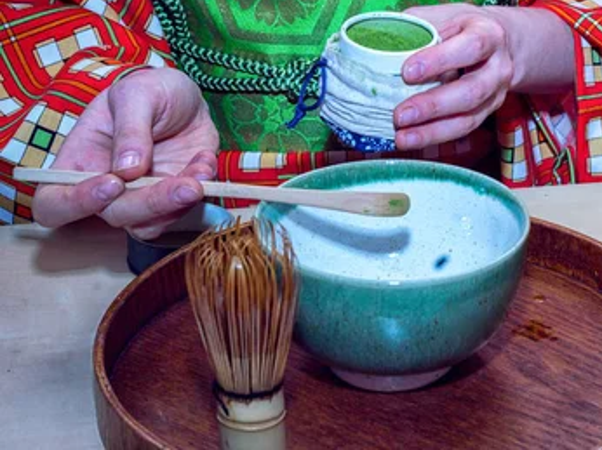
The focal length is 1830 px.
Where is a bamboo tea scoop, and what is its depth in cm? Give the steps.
Pixel: (254, 191)
Endpoints: (14, 171), (408, 205)
Size in the image = √((408 - 14)² + (205 - 171)²) = 395 px
Real size ≈ 19.0 cm
Depth = focal length · real size / size in the image = 1830 · 19.0 / 395 = 88.0 cm
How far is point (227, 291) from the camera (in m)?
0.76
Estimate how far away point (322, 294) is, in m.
0.82
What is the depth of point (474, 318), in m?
0.84
